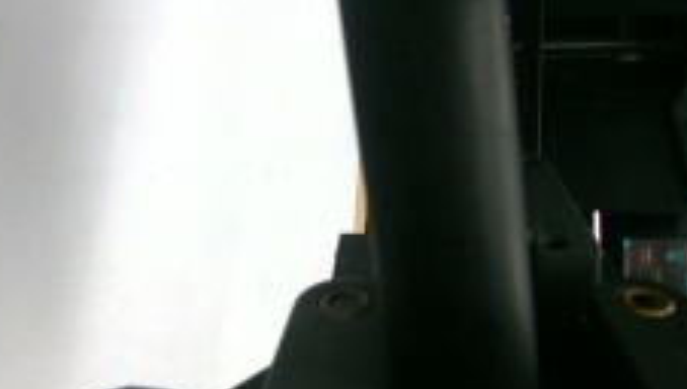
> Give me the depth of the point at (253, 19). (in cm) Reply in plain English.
The point at (253, 19) sits 31.0 centimetres from the camera.
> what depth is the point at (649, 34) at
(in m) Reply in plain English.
The estimated depth of the point at (649, 34) from the camera is 1.697 metres.
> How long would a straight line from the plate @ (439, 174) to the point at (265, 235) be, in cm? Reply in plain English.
The plate @ (439, 174) and the point at (265, 235) sit about 27.6 centimetres from each other.
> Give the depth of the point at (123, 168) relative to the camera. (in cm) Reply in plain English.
From the viewpoint of this photo, the point at (123, 168) is 22.3 centimetres away.
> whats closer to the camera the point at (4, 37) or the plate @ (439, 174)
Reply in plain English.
Comparing the point at (4, 37) with the plate @ (439, 174), the nearer to the camera is the plate @ (439, 174).
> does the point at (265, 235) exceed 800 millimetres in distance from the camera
No
